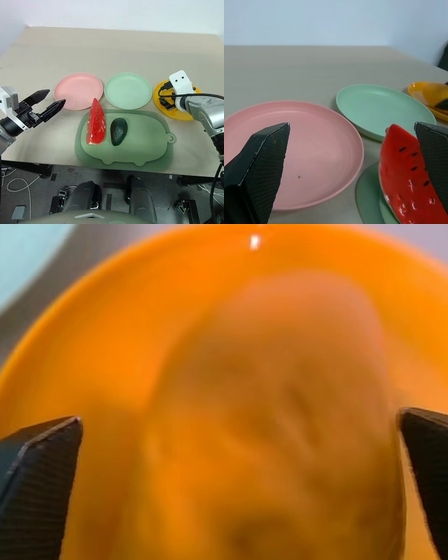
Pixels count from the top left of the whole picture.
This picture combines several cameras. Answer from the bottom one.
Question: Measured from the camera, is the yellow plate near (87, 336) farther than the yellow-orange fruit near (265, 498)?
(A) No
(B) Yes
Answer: B

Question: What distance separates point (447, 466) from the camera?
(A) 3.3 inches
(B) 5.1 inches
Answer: A

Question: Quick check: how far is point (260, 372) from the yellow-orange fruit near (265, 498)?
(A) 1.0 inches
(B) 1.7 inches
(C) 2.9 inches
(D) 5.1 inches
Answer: A

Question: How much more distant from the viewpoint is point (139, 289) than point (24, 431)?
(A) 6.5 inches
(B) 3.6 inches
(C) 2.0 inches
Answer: C

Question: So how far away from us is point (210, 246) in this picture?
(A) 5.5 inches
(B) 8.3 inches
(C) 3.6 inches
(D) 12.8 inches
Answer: A

